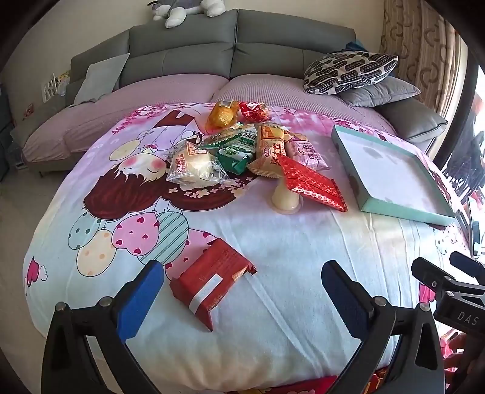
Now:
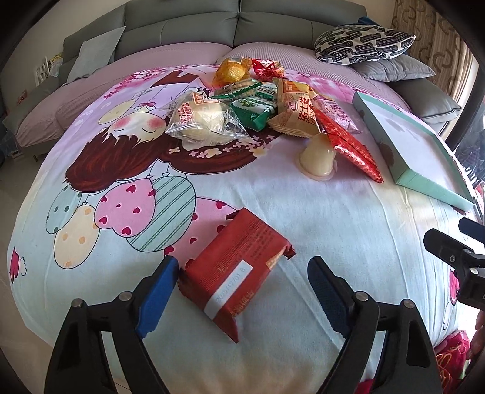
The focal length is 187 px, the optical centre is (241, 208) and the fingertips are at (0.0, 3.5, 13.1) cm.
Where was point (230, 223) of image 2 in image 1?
[209, 248]
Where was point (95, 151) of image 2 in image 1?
[108, 186]
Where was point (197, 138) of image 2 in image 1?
[190, 181]
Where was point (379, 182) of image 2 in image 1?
[343, 211]
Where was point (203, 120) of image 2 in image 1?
[194, 169]
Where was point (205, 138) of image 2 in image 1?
[196, 181]
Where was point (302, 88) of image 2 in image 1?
[277, 133]
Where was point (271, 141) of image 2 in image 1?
[249, 182]
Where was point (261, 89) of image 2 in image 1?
[244, 134]
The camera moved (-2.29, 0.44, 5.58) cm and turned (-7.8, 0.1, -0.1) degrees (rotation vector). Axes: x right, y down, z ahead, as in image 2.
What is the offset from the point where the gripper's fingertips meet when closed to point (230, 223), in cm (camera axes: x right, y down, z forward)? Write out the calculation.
In image 1: (209, 248)
Lens distortion: small
With the camera's turn undone = (209, 248) rotated by (7.8, -0.1, 0.1) degrees = (209, 222)
Shift in x = 209 − 230 = -21 px
Pixels from centre = 209 − 241 = -32 px
Depth = (focal length × move right − pixels from centre × move ahead) ÷ shift = (187 × (-2.29) − (-32) × 5.58) ÷ (-21) = (-428.23 − (-178.56)) ÷ (-21) = -249.67 ÷ (-21) = 11.9 cm
Right of the camera = (x − centre x) × depth ÷ focal length = (230 − 241) × 11.9 ÷ 187 = -0.7 cm
Down from the camera = (y − centre y) × depth ÷ focal length = (223 − 208) × 11.9 ÷ 187 = 1.0 cm
From the fingertips = (right, down, depth) − fingertips = (-0.7, 1.0, 11.9) − (0.0, 3.5, 13.1) = (-0.7, -2.5, -1.2) cm
Would closing now pinch that exact spot? no
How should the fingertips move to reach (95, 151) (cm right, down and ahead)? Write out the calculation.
In image 1: (108, 186)
Lens distortion: too large to triangulate
Depth by eye ≈ 17.7 cm
Right of the camera ≈ -18.9 cm
Down from the camera ≈ -7.3 cm
From the fingertips = (right, down, depth) − fingertips = (-18.9, -7.3, 17.7) − (0.0, 3.5, 13.1) = (-18.9, -10.8, 4.6) cm
Would closing now pinch that exact spot? no
